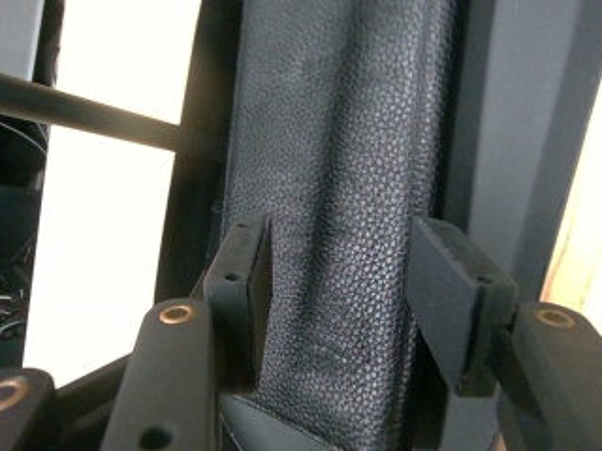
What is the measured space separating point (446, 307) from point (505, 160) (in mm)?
77

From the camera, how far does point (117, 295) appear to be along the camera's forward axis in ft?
0.893

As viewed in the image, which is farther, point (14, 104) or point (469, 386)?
point (14, 104)

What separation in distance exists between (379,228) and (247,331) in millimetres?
76

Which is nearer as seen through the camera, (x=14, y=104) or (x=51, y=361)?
(x=14, y=104)

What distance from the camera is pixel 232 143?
187 millimetres

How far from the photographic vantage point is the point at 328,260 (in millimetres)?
152

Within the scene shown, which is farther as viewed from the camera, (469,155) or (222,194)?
(222,194)

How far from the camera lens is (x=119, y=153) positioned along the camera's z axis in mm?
274

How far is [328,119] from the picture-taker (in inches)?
6.01

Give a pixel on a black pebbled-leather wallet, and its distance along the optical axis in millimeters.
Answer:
[345,188], 148 millimeters

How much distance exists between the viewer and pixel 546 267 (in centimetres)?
12.9

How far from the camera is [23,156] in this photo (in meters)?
1.515

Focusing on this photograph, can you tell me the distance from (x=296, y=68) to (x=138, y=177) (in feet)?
0.478

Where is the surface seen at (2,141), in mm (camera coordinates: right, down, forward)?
(-1070, -301, 1455)

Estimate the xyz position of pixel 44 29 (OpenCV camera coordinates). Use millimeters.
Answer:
(-800, -613, 1264)

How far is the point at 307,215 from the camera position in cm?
15.8

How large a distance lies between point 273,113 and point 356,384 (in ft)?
0.362
